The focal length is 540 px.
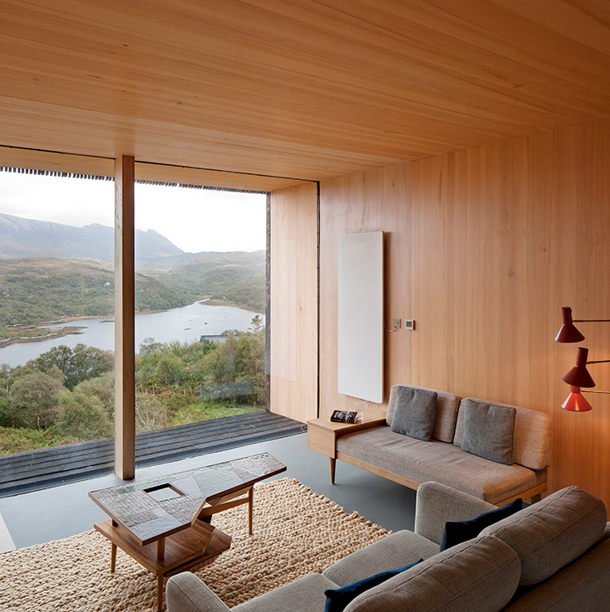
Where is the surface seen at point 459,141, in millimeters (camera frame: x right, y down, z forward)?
(1157, -1238, 4172)

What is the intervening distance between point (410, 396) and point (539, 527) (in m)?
2.68

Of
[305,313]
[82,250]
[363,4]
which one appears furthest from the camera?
[305,313]

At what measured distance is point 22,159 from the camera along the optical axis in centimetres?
426

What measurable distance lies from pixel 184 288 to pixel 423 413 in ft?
8.85

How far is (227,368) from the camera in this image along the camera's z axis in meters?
5.98

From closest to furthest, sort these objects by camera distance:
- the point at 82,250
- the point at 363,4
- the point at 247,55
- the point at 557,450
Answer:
the point at 363,4
the point at 247,55
the point at 557,450
the point at 82,250

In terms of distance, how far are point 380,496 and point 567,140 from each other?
2891 millimetres

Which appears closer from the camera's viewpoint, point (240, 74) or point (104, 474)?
point (240, 74)

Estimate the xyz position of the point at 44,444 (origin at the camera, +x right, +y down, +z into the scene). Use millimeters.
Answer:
(-2233, 1183, 4495)

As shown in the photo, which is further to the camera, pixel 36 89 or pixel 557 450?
pixel 557 450

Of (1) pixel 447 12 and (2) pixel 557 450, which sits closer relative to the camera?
(1) pixel 447 12

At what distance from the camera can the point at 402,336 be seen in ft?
16.6

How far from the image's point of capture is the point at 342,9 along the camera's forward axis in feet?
6.52

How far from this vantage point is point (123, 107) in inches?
124

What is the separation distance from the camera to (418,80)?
2772mm

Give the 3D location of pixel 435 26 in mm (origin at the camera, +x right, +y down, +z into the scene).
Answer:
(505, -1086, 2155)

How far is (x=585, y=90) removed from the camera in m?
3.04

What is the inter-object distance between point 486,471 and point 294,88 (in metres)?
2.68

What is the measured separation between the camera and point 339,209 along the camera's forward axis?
5695 mm

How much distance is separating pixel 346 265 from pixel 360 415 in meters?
1.50

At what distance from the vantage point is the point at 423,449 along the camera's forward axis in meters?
4.10

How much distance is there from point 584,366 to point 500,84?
161 centimetres
